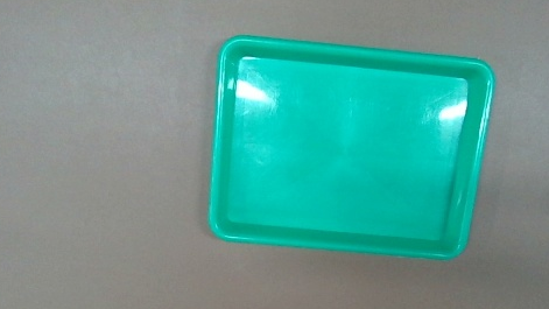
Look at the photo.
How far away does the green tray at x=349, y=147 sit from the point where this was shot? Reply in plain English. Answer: Measured from the camera, the green tray at x=349, y=147 is 0.58m away.
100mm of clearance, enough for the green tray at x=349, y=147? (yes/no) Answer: No.
